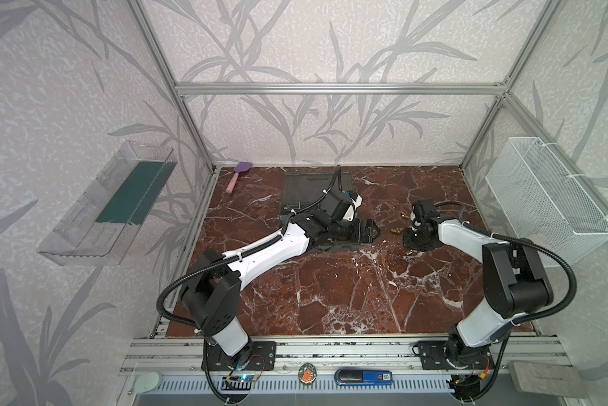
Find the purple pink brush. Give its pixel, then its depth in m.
(242, 167), 1.249 m
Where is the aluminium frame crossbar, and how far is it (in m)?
(184, 89), 0.962 m
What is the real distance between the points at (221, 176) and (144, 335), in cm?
64.5
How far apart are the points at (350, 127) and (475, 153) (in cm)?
57.5
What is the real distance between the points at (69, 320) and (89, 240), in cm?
17.5
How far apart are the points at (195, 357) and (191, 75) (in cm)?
91.1
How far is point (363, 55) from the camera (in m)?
0.90
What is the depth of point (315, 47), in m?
0.88
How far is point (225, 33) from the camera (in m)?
0.84
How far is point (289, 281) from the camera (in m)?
0.90
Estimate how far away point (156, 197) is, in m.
0.71
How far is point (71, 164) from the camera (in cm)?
59.8
